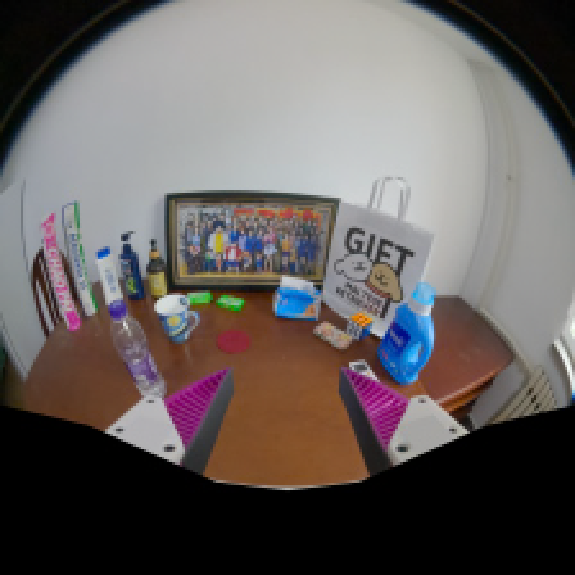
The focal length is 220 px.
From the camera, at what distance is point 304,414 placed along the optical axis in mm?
396

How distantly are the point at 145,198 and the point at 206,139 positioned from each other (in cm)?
31.1

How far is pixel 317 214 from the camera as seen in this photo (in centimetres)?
75.7

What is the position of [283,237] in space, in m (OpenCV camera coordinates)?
(-0.018, -0.168, 0.763)

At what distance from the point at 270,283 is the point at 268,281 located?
14 millimetres

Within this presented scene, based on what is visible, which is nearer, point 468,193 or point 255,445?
point 255,445

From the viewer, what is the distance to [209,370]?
1.534 feet

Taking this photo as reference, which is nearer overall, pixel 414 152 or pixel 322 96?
pixel 322 96

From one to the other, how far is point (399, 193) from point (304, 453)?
90.7 centimetres

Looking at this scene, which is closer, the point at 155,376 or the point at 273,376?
the point at 155,376

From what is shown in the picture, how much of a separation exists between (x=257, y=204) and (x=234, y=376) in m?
0.538

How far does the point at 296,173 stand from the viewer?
72.4cm

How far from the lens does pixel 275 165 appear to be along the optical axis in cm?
69.9

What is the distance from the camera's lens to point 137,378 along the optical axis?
1.039 feet

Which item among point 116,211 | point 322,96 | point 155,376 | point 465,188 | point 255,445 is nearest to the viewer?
point 255,445

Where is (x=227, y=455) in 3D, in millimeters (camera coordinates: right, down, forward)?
(-108, 297, 296)

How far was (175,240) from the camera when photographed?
2.270 ft

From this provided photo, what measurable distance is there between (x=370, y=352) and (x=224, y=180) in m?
0.719

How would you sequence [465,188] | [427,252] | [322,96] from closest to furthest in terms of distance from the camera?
1. [427,252]
2. [322,96]
3. [465,188]

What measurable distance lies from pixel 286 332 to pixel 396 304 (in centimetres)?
31.7

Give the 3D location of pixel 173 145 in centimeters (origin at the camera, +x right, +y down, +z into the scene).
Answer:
(-40.5, -49.5, 58.8)

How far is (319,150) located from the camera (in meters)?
0.692

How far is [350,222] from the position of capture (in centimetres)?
61.3
